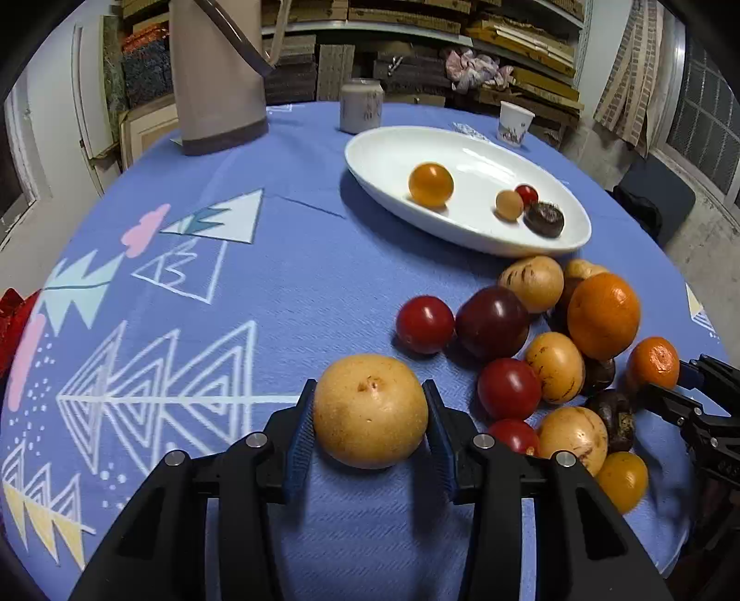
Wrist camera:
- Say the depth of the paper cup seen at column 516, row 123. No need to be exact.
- 40 centimetres.
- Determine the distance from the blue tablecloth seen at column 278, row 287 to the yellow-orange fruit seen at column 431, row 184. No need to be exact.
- Roughly 14 centimetres.
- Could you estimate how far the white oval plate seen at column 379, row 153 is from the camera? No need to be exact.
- The depth is 28 centimetres.
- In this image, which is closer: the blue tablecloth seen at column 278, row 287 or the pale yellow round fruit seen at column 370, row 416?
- the pale yellow round fruit
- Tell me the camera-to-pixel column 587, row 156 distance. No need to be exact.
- Somewhere near 114 centimetres.
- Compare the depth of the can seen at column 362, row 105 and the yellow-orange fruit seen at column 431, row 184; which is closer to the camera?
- Going with the yellow-orange fruit.
